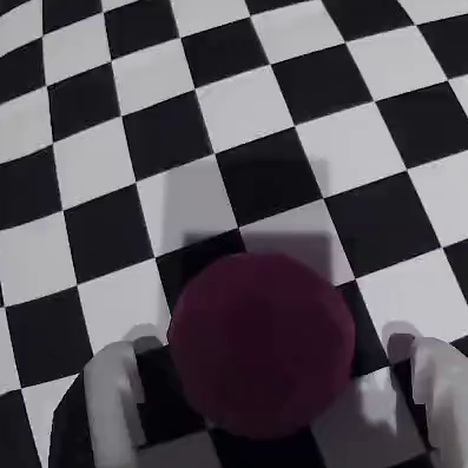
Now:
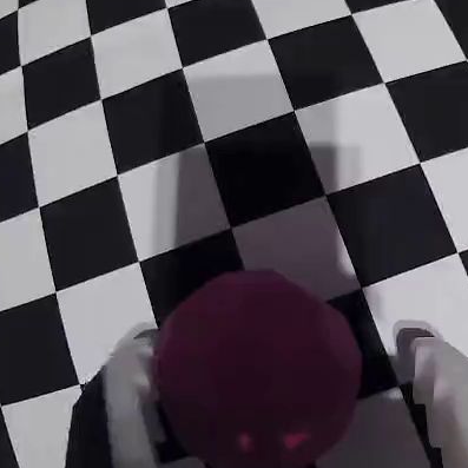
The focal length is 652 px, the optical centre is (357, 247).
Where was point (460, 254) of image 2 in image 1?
[444, 248]
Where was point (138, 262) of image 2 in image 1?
[154, 258]
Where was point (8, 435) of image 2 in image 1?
[27, 415]
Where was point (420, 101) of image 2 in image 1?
[407, 117]
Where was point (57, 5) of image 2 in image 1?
[78, 33]
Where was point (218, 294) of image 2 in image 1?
[228, 268]
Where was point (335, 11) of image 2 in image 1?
[329, 40]
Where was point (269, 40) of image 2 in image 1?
[272, 65]
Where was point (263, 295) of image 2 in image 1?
[267, 268]
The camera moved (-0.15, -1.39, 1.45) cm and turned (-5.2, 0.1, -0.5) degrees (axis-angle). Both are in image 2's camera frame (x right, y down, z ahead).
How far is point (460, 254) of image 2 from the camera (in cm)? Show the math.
Match in image 1: (444, 248)
Lens distortion: small
Corrected for the turn = (444, 248) rotated by (5.2, -0.1, 0.5) degrees = (443, 189)
Parallax in y = 189 − 254 = -65 px
Pixels from centre = 189 − 247 = -58 px
Depth = (focal length × move down − pixels from centre × move ahead) ÷ parallax = (652 × (-1.39) − (-58) × 1.45) ÷ (-65) = (-906.28 − (-84.1)) ÷ (-65) = -822.18 ÷ (-65) = 12.6 cm
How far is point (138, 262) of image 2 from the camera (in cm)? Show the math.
Match in image 1: (154, 258)
Lens distortion: too large to triangulate
Estimated depth ≈ 12.7 cm
